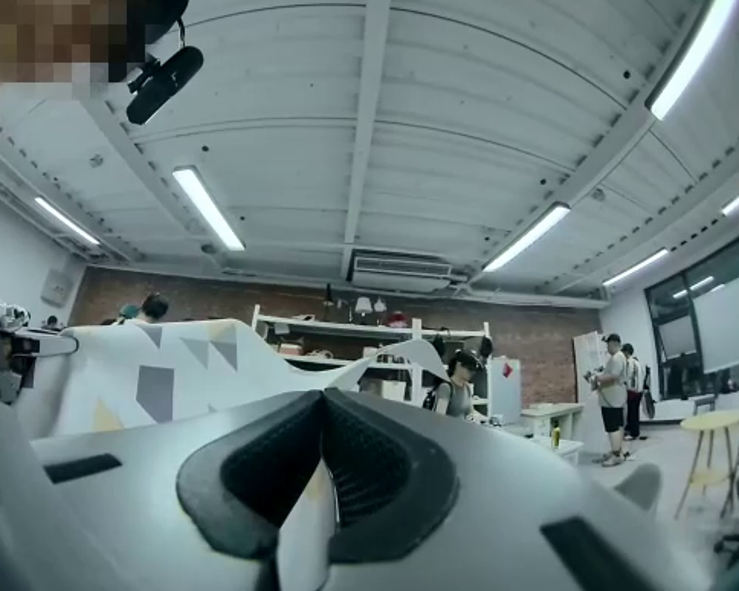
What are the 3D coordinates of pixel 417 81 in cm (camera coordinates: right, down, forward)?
(35.9, -129.7, 112.1)

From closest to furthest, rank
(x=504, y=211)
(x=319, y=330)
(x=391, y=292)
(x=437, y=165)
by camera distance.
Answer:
(x=437, y=165) < (x=504, y=211) < (x=319, y=330) < (x=391, y=292)

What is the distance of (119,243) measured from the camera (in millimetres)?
2613

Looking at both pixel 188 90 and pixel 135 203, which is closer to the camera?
pixel 188 90

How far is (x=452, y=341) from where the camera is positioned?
3.180 metres

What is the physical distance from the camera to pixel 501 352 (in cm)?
367.0

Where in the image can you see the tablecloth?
(301, 536)

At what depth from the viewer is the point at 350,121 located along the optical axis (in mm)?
1363

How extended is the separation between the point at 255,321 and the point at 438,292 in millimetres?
2718

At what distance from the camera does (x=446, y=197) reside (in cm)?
212.4

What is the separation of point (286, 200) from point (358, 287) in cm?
178.9

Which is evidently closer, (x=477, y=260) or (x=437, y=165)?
(x=437, y=165)

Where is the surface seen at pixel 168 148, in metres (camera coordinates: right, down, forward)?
(-1.690, -1.291, 1.306)

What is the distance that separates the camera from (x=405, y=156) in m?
1.682

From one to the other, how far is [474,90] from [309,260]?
2853 mm

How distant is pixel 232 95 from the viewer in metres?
1.047

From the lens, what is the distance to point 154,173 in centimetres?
150.2

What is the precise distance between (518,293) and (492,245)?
4.188ft
